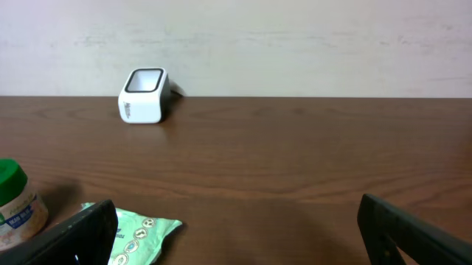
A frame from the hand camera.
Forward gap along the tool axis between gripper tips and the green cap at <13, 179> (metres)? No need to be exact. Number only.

0.13

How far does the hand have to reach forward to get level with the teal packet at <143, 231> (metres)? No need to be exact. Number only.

0.11

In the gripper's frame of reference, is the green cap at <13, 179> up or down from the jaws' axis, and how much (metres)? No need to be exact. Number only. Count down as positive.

0.08

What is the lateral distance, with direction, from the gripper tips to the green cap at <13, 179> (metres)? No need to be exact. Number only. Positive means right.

-0.23

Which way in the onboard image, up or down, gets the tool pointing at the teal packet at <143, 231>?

down

